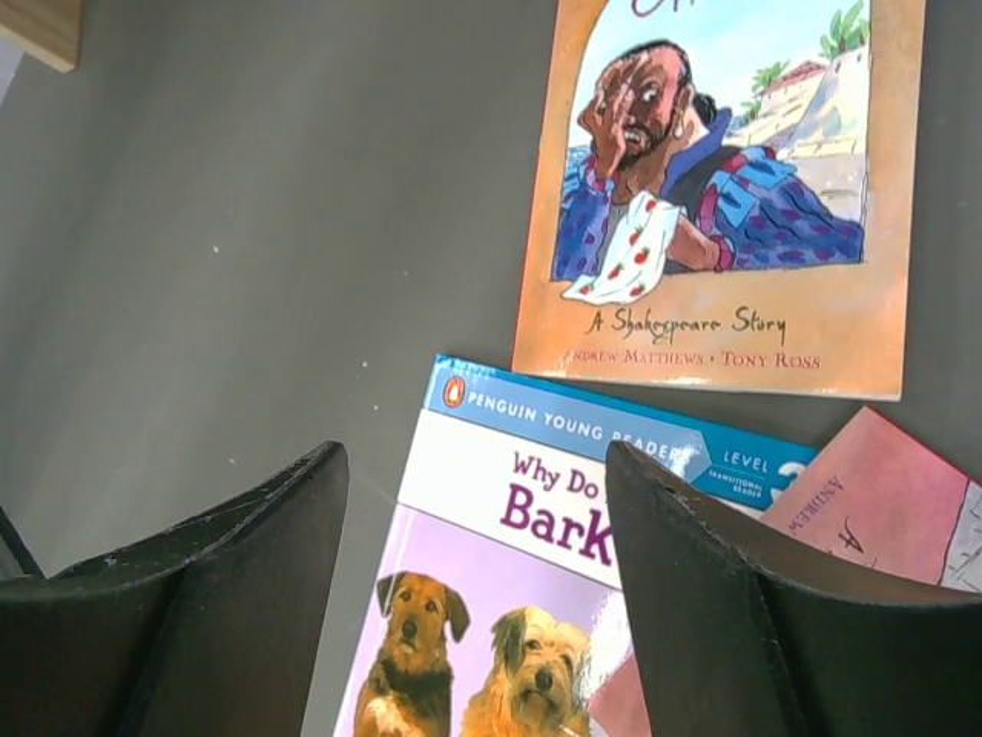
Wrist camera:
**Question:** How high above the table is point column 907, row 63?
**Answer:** Its height is 18 mm.

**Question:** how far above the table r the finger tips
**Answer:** I'd estimate 83 mm.

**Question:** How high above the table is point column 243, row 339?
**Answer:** It's 0 mm up.

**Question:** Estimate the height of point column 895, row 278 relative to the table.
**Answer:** It's 18 mm up.

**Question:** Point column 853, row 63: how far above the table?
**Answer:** Its height is 18 mm.

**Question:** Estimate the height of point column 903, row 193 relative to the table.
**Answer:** Its height is 17 mm.

